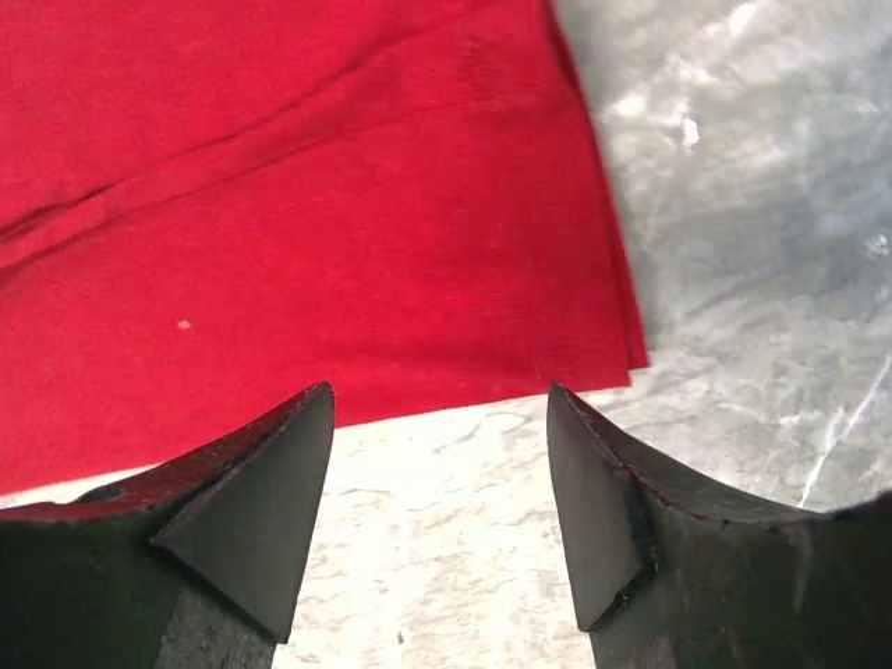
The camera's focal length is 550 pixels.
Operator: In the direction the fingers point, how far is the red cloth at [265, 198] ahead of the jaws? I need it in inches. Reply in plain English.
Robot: For the fingertips to be even with the red cloth at [265, 198], the arm must advance 3.3 in.
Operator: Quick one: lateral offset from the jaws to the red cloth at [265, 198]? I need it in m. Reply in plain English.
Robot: The side offset from the fingertips to the red cloth at [265, 198] works out to 0.066 m left.
